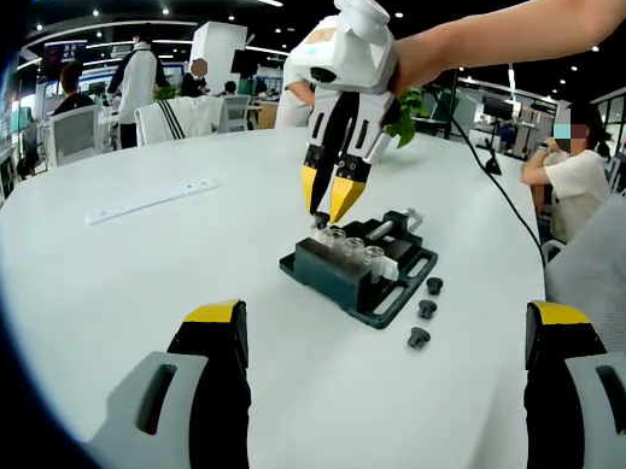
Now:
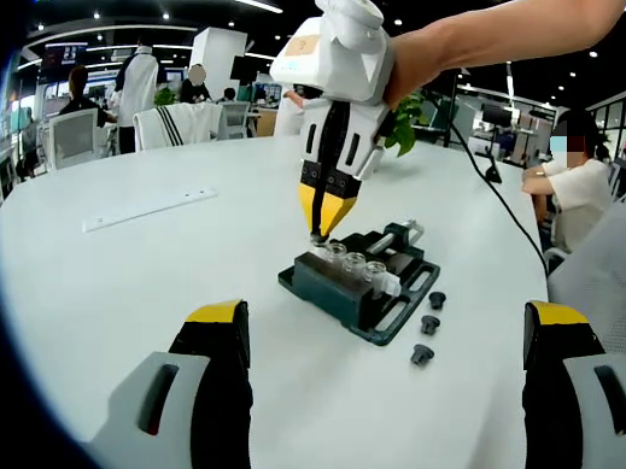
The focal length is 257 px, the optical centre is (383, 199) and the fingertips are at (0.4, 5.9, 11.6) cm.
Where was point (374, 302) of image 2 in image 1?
[372, 285]
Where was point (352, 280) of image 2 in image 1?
[351, 264]
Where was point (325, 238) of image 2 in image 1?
[330, 222]
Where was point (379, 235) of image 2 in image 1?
[378, 223]
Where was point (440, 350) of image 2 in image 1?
[437, 333]
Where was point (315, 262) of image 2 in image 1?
[315, 247]
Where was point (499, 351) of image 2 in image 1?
[499, 339]
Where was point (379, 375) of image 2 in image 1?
[376, 358]
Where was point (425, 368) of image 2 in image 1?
[422, 350]
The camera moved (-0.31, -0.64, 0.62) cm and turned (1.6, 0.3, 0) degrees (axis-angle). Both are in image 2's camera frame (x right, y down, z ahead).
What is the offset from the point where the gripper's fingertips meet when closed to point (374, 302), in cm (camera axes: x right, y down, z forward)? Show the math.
Match in image 1: (372, 285)
Lens distortion: small
Without the rotation = (372, 285) rotated by (-1.6, -0.3, 0) degrees = (371, 293)
Parallax in y = 293 - 302 = -9 px, too small to triangulate
Depth by eye ≈ 22.3 cm
Right of the camera ≈ -0.9 cm
Down from the camera ≈ 9.5 cm
Offset = (right, down, depth) - fingertips = (-0.9, 9.5, 22.3) - (0.4, 5.9, 11.6) = (-1.3, 3.6, 10.7) cm
Would the fingertips close on that exact spot? no
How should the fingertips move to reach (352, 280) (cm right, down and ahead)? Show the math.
Match in image 1: (351, 264)
Lens distortion: small
Without the rotation = (351, 264) rotated by (-1.6, -0.3, 0) degrees = (349, 272)
Parallax in y = 272 - 280 = -8 px, too small to triangulate
Depth by eye ≈ 21.8 cm
Right of the camera ≈ -2.7 cm
Down from the camera ≈ 7.2 cm
Offset = (right, down, depth) - fingertips = (-2.7, 7.2, 21.8) - (0.4, 5.9, 11.6) = (-3.1, 1.3, 10.2) cm
Would the fingertips close on that exact spot? no
